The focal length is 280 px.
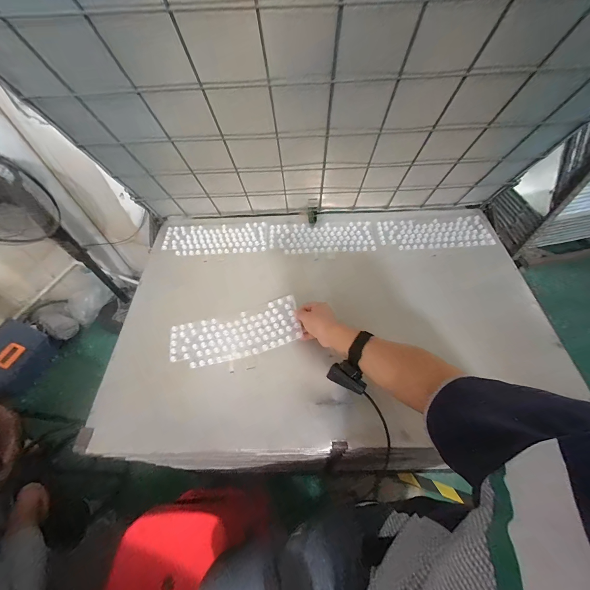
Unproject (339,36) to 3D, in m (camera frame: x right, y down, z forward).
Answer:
(0.057, -0.328, 0.358)

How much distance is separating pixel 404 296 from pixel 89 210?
1473 millimetres

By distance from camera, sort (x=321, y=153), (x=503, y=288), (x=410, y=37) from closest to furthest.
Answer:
(x=410, y=37) → (x=321, y=153) → (x=503, y=288)

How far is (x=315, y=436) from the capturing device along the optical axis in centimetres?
52.5

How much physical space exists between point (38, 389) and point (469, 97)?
6.452ft

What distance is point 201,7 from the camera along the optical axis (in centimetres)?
32.4

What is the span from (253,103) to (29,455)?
1.335 m

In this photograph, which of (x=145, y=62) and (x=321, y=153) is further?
(x=321, y=153)

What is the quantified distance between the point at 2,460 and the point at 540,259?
2.052 meters

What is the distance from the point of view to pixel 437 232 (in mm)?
766

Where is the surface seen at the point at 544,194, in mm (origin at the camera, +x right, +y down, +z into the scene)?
(999, -401, 1128)

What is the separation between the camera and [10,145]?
104.9 cm

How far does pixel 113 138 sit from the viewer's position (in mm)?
525

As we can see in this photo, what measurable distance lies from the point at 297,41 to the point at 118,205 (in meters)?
1.199

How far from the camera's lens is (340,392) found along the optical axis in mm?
554

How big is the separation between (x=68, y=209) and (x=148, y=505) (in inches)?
51.20

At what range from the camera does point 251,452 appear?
515 millimetres

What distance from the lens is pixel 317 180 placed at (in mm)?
694

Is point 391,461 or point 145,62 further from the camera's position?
point 391,461

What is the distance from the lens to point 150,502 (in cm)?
106.5

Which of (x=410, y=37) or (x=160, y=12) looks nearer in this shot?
(x=160, y=12)

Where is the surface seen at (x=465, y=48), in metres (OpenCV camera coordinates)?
(0.234, -0.338, 0.387)

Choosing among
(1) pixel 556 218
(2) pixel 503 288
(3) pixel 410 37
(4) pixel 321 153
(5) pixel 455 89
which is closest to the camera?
(3) pixel 410 37
